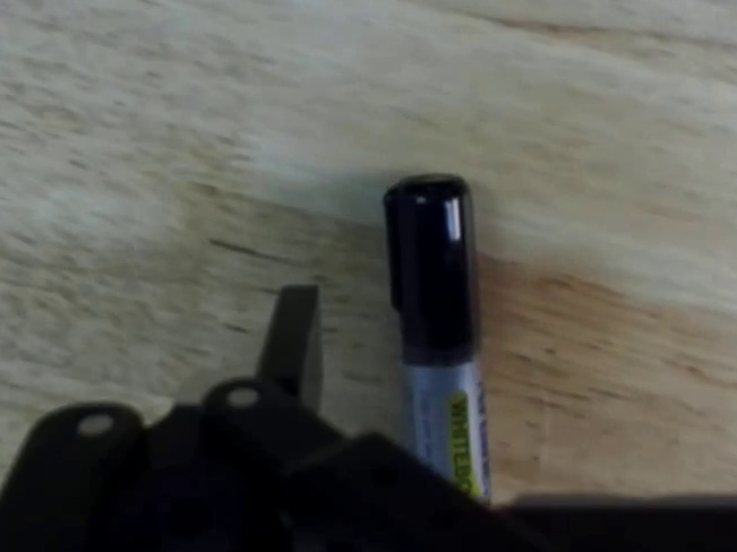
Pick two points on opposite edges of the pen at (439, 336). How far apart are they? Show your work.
Real size ≈ 1.6 cm
Endpoints: (400, 339), (475, 334)
Size in the image = √((475 - 400)² + (339 - 334)²) = 75 px
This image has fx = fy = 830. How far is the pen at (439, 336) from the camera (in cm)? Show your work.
Depth = focal length × real size / size in the image = 830 × 1.6 / 75 = 17.7 cm
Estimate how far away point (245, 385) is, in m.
0.117
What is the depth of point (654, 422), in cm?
19.7
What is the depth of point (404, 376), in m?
0.183
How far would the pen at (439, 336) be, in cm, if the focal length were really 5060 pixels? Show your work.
Depth = focal length × real size / size in the image = 5060 × 1.6 / 75 = 107.9 cm
